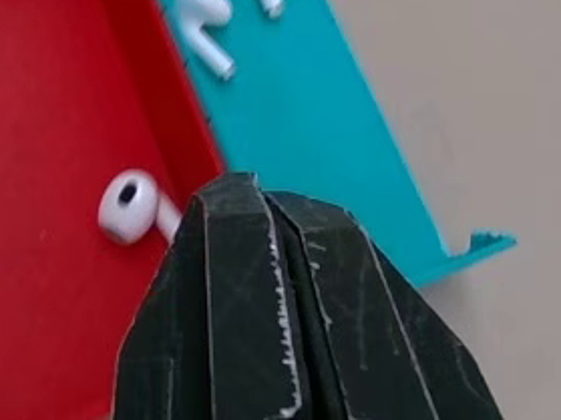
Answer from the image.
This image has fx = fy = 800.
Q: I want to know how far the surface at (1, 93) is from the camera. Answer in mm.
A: 209 mm
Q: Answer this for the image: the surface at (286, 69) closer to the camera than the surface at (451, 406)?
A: no
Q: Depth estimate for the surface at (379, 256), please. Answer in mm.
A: 78 mm
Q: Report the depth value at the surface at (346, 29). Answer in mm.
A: 267 mm
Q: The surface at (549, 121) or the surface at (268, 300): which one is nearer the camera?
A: the surface at (268, 300)
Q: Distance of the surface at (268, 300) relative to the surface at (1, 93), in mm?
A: 164 mm
